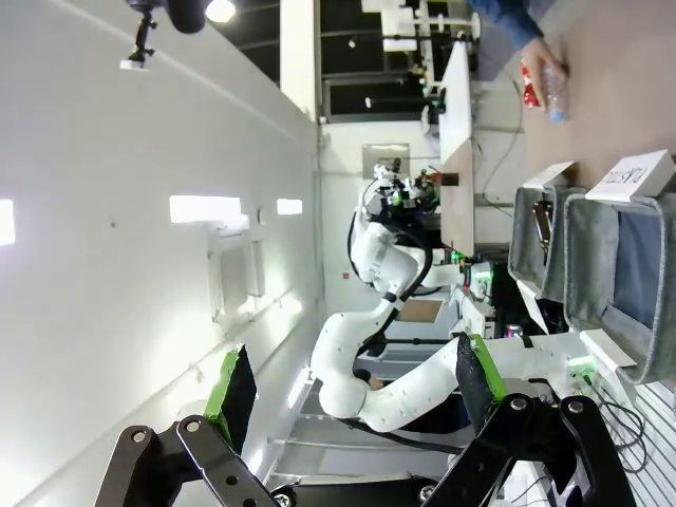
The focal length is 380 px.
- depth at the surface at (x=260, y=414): 11.6 ft
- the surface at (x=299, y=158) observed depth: 17.2 ft
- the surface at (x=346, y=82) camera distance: 19.5 ft
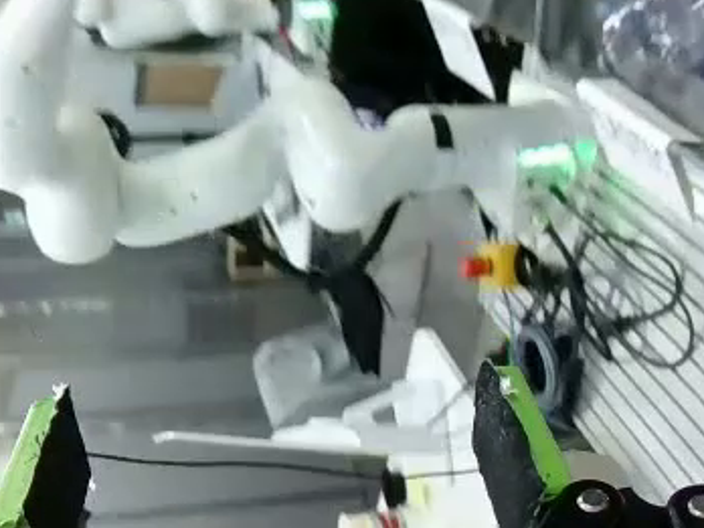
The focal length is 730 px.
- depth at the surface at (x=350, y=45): 6.4 ft
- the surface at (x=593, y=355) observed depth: 3.1 ft
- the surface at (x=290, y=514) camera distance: 12.1 ft
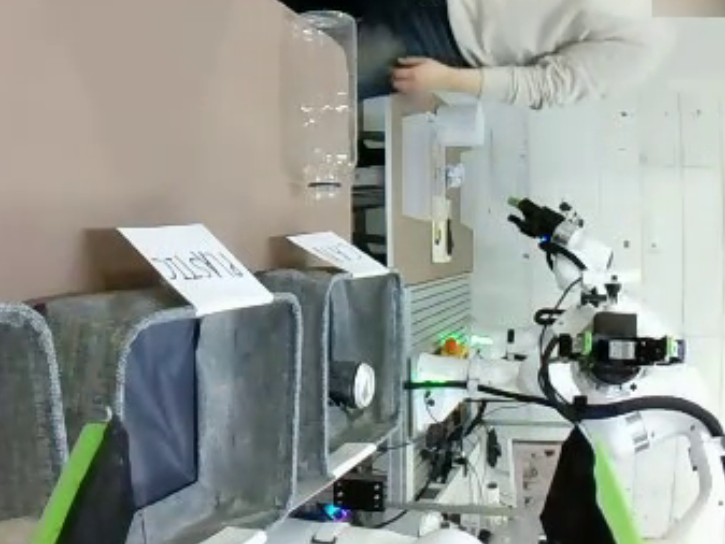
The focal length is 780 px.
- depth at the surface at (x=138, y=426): 2.1 ft
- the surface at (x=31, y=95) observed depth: 1.7 ft
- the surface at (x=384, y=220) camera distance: 7.1 ft
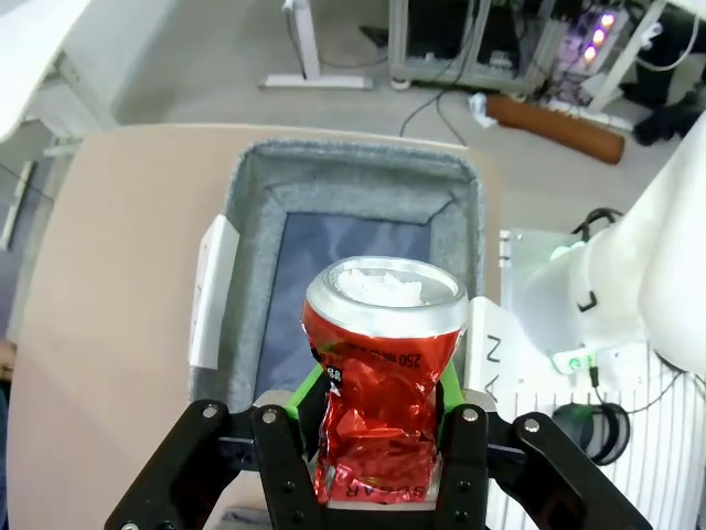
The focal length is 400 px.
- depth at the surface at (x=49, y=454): 1.2 ft
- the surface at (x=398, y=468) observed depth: 0.4 ft
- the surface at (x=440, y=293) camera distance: 0.4 ft
